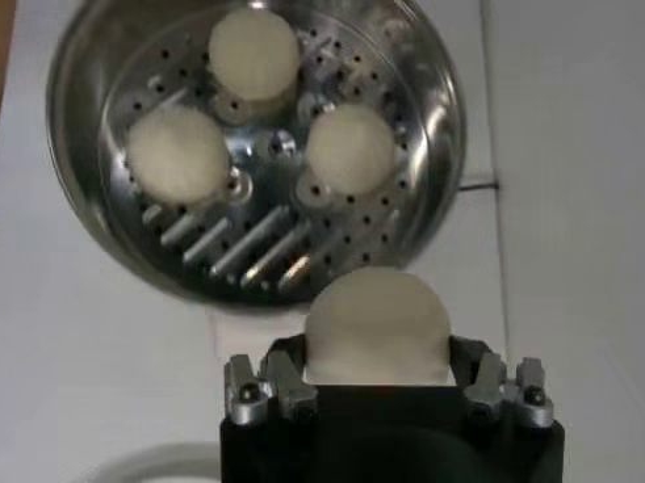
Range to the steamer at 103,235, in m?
Depth: 0.287 meters.
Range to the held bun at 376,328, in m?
Depth: 0.216 meters.
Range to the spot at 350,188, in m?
Depth: 0.361 meters.
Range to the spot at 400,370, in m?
Depth: 0.208 meters.
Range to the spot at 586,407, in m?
Depth: 0.387 meters.
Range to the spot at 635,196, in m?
Depth: 0.345 meters.
